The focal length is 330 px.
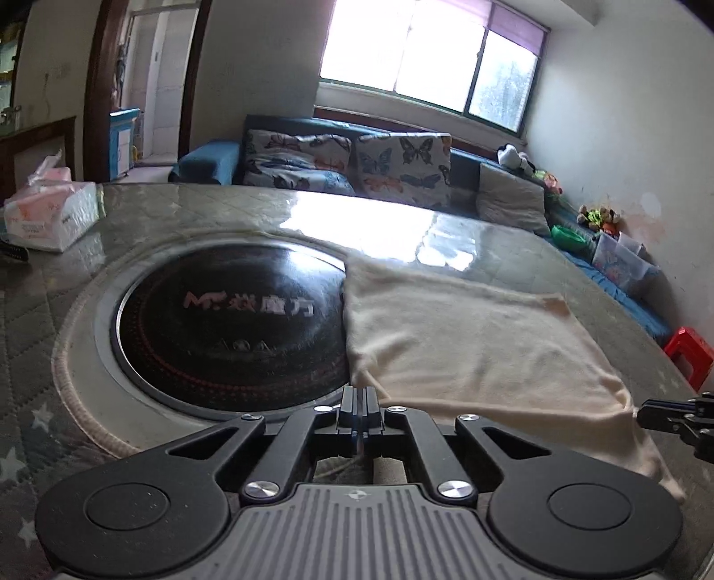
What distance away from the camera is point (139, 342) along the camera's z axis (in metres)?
0.203

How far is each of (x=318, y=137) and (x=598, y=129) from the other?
214.0 centimetres

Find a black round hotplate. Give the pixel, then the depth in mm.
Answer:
(232, 321), 246 mm

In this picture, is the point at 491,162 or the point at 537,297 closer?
the point at 537,297

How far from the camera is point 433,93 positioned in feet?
7.877

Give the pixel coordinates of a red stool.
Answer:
(690, 353)

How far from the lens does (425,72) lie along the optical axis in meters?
2.268

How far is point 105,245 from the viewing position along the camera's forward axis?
0.290 metres

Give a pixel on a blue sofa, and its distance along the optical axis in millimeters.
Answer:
(205, 161), 1143 millimeters

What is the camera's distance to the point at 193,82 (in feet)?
4.811

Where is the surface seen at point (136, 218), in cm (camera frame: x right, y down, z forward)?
(-29.6, -12.8, 35.5)

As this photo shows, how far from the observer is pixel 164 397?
174 millimetres

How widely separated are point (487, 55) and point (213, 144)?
2.542 m

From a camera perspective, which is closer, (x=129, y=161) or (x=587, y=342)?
(x=587, y=342)

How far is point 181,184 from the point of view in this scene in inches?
19.27

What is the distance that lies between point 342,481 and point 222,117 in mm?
2145

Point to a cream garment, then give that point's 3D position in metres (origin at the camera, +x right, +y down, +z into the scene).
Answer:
(469, 339), at (0.093, 0.021, 0.269)

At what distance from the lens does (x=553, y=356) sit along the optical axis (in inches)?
10.80

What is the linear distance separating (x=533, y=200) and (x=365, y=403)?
2.453 meters

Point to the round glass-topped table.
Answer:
[223, 210]

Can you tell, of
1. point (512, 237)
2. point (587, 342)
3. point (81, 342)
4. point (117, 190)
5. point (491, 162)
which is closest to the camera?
point (81, 342)

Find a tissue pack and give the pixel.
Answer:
(49, 214)

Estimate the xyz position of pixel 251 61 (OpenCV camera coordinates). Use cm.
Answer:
(-64.6, -152.3, 148.2)
